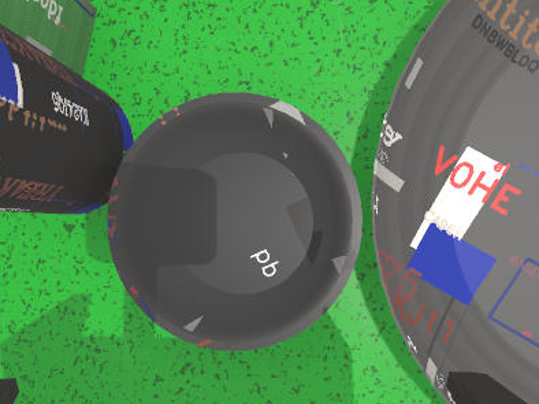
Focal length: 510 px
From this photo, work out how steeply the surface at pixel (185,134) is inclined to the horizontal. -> about 68°
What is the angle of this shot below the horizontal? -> about 85°
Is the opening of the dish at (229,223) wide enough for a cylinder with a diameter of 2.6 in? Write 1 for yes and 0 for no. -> 1
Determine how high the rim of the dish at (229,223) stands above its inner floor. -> about 1.4 in
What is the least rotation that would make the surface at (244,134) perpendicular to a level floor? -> about 34°
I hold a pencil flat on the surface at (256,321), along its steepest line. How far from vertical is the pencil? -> about 25°
